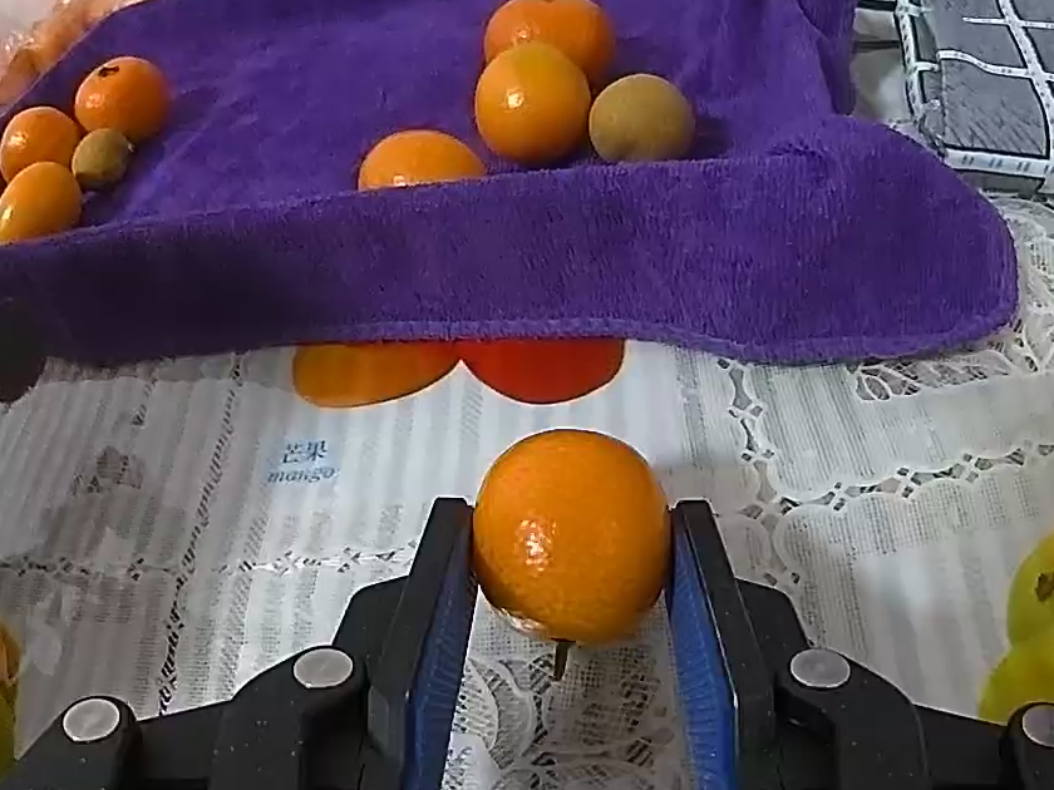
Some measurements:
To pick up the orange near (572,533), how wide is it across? Best guess: 2.8 centimeters.
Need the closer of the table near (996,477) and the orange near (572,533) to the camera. Should be the orange.
